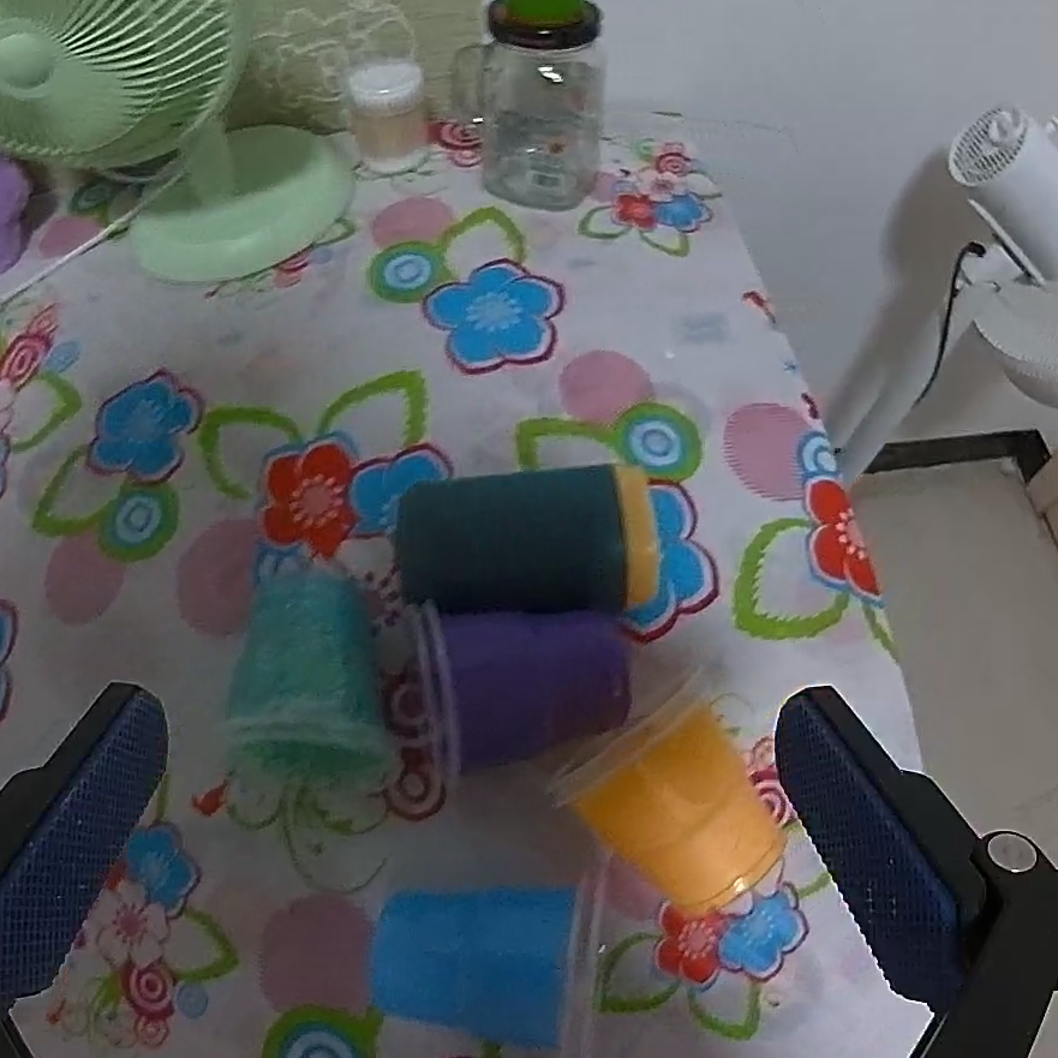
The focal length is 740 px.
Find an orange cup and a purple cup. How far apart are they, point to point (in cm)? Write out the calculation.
Orange cup: pixel (669, 795), depth ≈ 23.9 cm
Purple cup: pixel (509, 687), depth ≈ 25.9 cm
Offset in the image plane ≈ 6.8 cm
Depth offset = 25.9 - 23.9 = 2.0 cm
Straight-line distance = √(offset in the image plane² + depth offset²) = √(6.8² + 2.0²) = 7.1 cm
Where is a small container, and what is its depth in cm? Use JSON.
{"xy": [383, 90], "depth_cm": 46.5}
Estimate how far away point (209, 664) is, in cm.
33.5
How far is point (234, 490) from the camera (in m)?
0.384
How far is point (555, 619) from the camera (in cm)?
28.8
